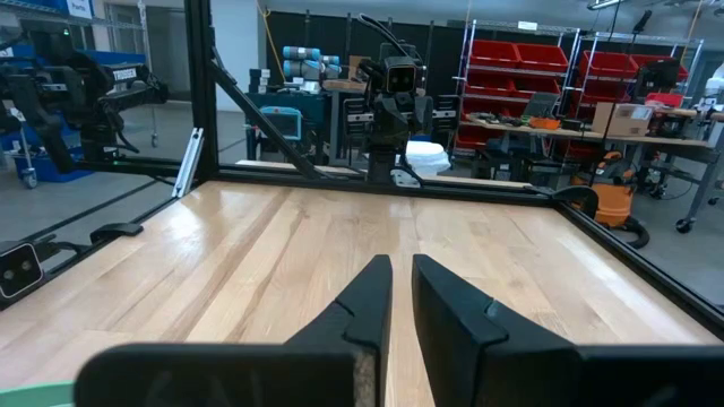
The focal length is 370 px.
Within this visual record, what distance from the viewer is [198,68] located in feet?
2.188

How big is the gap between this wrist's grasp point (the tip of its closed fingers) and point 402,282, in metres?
0.344

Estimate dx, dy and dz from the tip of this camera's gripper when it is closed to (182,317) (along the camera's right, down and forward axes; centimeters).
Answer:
(-18.6, 9.0, 24.4)

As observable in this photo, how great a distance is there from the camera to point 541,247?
566 mm

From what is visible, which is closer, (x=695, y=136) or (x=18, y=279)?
(x=18, y=279)

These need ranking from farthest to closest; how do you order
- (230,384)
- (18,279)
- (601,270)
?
1. (601,270)
2. (18,279)
3. (230,384)

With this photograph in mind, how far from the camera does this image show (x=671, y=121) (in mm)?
3050

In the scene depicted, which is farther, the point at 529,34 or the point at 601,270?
the point at 529,34

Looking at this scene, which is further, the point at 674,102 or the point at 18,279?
the point at 674,102

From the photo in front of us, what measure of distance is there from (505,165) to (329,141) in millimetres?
1346

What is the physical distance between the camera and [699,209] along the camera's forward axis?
2898mm

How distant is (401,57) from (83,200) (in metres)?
2.802

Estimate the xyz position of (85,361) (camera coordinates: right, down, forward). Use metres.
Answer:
(-0.225, 0.126, 0.293)

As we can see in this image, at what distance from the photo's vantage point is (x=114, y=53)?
10.674 feet

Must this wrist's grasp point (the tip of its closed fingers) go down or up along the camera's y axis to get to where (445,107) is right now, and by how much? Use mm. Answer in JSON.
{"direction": "up", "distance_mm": 177}

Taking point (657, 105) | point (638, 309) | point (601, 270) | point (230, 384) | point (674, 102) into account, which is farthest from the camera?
point (674, 102)

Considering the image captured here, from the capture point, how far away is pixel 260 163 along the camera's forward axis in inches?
33.36

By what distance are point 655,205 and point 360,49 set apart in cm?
323.3

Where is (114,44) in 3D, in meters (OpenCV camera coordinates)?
(-2.419, -1.558, 3.531)

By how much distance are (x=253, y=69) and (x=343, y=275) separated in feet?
7.793

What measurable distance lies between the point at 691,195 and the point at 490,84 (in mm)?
2289

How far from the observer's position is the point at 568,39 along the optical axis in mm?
3593

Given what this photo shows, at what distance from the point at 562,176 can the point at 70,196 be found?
3.723 meters

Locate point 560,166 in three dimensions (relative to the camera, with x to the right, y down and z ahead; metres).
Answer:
(1.505, -0.291, 2.791)

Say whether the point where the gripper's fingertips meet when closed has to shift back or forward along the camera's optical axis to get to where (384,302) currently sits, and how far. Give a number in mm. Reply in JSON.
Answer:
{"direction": "back", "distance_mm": 35}

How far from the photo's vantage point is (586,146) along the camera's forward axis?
304.1 centimetres

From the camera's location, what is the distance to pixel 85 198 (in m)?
2.557
